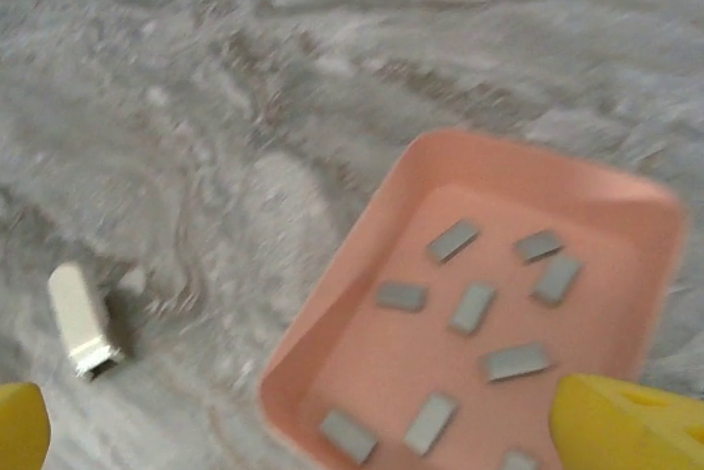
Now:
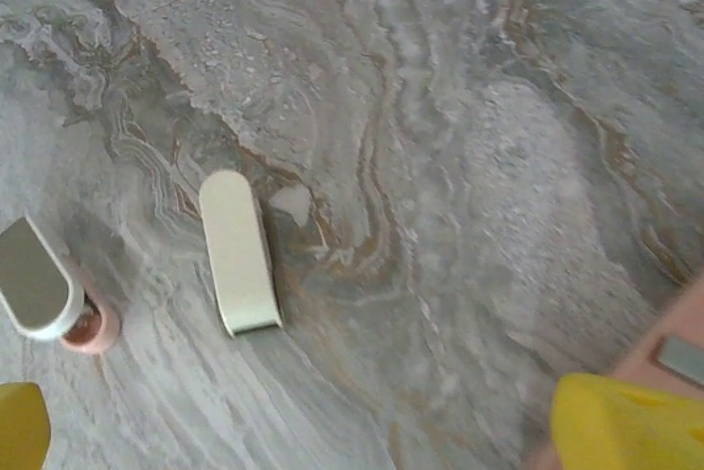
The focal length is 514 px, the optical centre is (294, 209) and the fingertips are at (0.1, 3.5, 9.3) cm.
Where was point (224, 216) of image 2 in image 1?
[64, 293]
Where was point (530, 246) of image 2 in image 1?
[292, 256]
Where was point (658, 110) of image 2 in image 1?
[366, 142]
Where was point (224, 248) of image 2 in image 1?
[67, 315]
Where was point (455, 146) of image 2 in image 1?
[238, 207]
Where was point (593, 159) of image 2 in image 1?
[328, 186]
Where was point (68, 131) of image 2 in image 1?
out of view
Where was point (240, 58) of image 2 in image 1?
[93, 197]
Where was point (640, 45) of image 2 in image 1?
[350, 105]
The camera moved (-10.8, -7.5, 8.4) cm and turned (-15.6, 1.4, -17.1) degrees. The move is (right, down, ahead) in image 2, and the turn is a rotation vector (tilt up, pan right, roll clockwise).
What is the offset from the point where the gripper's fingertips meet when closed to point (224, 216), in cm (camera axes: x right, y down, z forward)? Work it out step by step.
In image 1: (64, 293)
Lens distortion: small
Without the rotation = (64, 293) rotated by (15.6, -1.4, 17.1) degrees = (52, 79)
Shift in x = 52 - 224 = -172 px
Pixels from centre = 52 - 294 = -242 px
Depth = (focal length * move right - pixels from centre * move ahead) / shift = (514 * (-10.8) - (-242) * 8.4) / (-172) = (-5551.2 - (-2032.8)) / (-172) = -3518.4 / (-172) = 20.5 cm
Right of the camera = (x - centre x) * depth / focal length = (224 - 294) * 20.5 / 514 = -2.8 cm
Down from the camera = (y - centre y) * depth / focal length = (216 - 209) * 20.5 / 514 = 0.3 cm
Offset = (right, down, depth) - fingertips = (-2.8, 0.3, 20.5) - (0.1, 3.5, 9.3) = (-2.9, -3.2, 11.2) cm
Between the fingers? no
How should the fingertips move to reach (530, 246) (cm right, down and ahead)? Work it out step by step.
In image 1: (292, 256)
Lens distortion: small
Without the rotation = (292, 256) rotated by (15.6, -1.4, 17.1) degrees = (287, 112)
Shift in x = 287 - 530 = -243 px
Pixels from centre = 287 - 294 = -7 px
Depth = (focal length * move right - pixels from centre * move ahead) / shift = (514 * (-10.8) - (-7) * 8.4) / (-243) = (-5551.2 - (-58.8)) / (-243) = -5492.4 / (-243) = 22.6 cm
Right of the camera = (x - centre x) * depth / focal length = (530 - 294) * 22.6 / 514 = 10.4 cm
Down from the camera = (y - centre y) * depth / focal length = (246 - 209) * 22.6 / 514 = 1.6 cm
Offset = (right, down, depth) - fingertips = (10.4, 1.6, 22.6) - (0.1, 3.5, 9.3) = (10.3, -1.9, 13.3) cm
Between the fingers? no
